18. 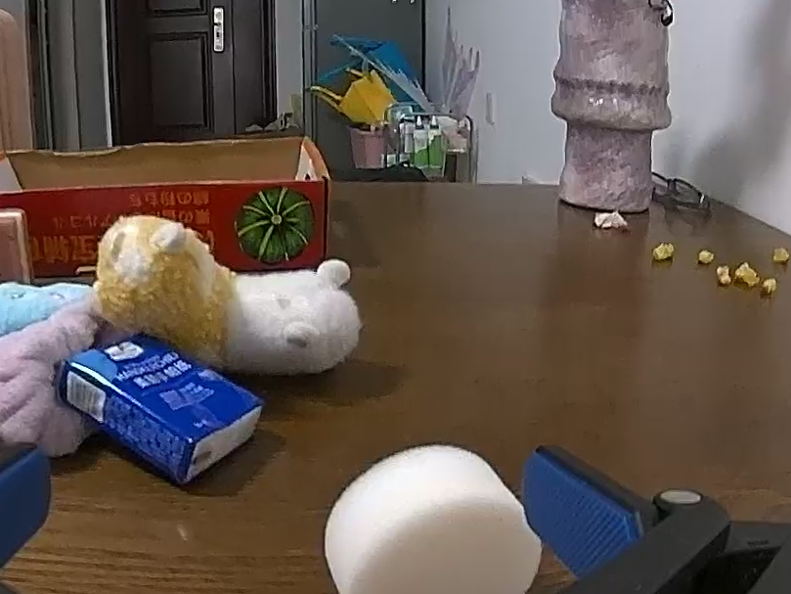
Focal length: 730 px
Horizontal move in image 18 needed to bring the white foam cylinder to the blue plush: left.
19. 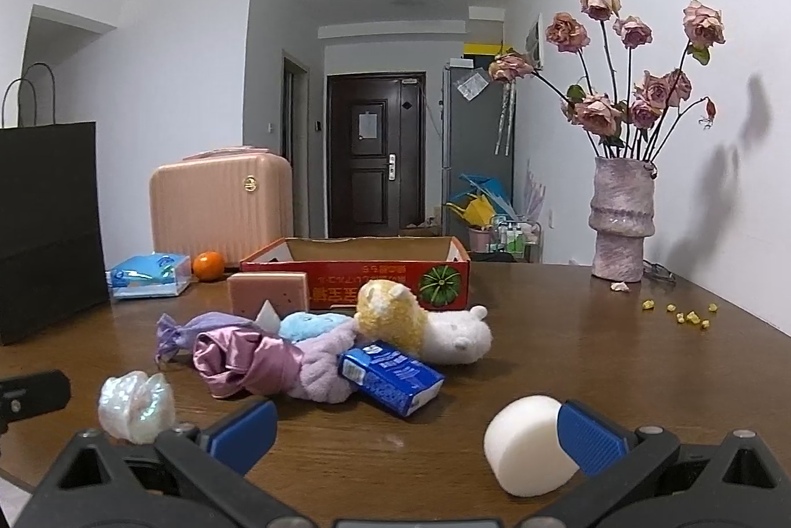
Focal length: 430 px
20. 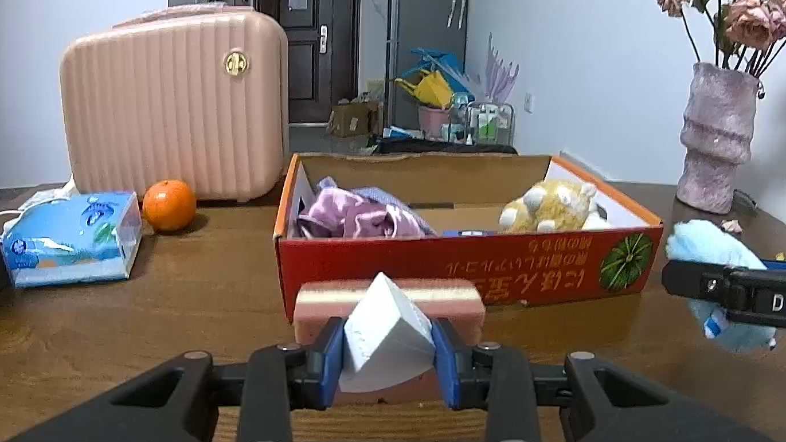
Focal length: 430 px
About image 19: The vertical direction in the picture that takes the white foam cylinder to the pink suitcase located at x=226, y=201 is up.
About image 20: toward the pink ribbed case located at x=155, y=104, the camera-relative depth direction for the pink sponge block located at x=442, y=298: farther
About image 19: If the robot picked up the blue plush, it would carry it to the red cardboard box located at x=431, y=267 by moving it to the right in the frame.
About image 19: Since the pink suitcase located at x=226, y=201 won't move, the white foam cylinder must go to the left in the image to meet it.
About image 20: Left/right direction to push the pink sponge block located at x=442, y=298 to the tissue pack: left.
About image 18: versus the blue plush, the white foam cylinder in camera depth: closer
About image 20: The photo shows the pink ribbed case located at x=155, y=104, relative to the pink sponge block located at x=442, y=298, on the left.
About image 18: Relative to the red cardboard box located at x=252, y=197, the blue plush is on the left in the image.
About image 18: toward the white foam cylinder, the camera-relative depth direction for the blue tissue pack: closer
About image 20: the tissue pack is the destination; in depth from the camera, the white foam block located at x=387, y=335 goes farther
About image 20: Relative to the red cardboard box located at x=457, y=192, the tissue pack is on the left in the image.
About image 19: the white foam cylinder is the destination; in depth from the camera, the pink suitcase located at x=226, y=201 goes closer
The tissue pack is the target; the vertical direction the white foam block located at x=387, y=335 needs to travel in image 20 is up.
